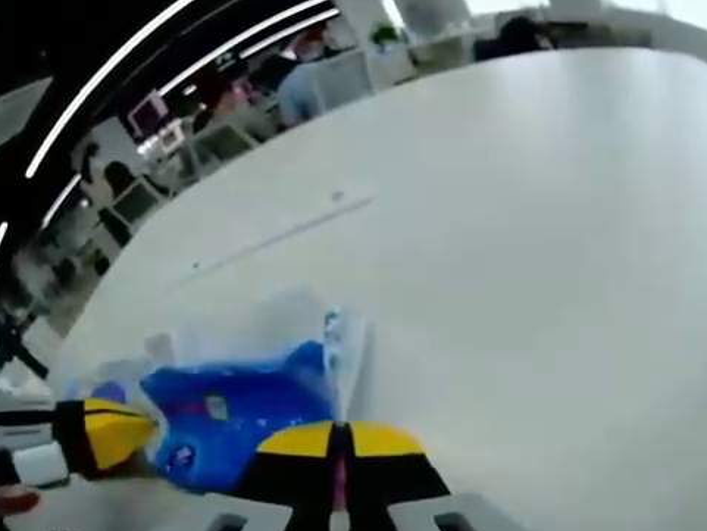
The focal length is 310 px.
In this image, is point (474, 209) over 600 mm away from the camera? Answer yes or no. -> No.
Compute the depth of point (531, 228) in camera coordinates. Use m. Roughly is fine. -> The camera is 0.19 m from point (531, 228).
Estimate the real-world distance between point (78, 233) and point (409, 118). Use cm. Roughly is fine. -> They're about 527 cm apart.
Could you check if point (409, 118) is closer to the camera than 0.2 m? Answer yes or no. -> No.
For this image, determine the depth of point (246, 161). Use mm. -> About 750 mm from the camera.
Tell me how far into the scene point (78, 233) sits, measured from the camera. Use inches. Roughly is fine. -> That's 135 in.
